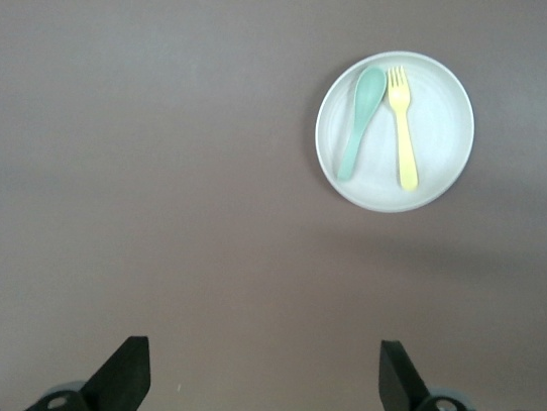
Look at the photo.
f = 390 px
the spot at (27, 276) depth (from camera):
62.3 centimeters.
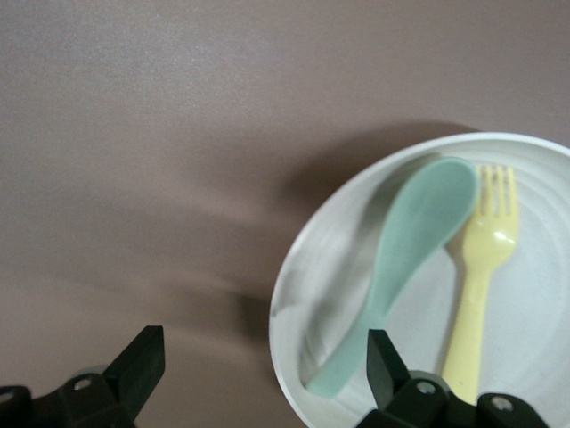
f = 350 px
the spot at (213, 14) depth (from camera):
16.0 centimeters.
